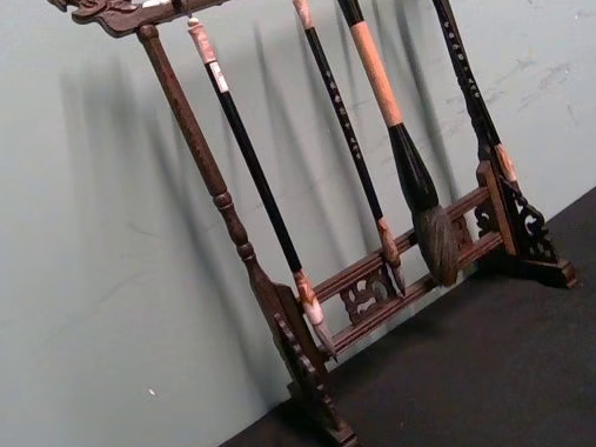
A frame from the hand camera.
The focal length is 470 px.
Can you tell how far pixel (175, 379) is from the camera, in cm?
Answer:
About 39.1cm from the camera.
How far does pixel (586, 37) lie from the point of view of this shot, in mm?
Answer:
Approximately 487mm.
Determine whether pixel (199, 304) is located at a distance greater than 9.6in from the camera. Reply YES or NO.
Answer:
YES.
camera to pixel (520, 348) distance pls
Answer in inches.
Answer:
Approximately 13.7in.
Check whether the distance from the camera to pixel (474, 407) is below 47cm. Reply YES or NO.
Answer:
YES.
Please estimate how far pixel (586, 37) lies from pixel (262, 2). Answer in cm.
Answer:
36.2cm or so.
